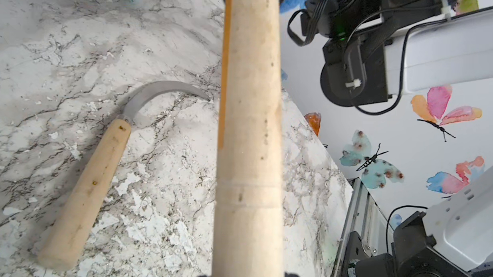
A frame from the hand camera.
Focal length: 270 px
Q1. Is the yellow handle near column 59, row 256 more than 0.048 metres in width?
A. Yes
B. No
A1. B

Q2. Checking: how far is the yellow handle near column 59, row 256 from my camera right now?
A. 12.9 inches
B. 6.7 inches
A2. B

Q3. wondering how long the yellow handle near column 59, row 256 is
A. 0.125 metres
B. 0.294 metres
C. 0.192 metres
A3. A

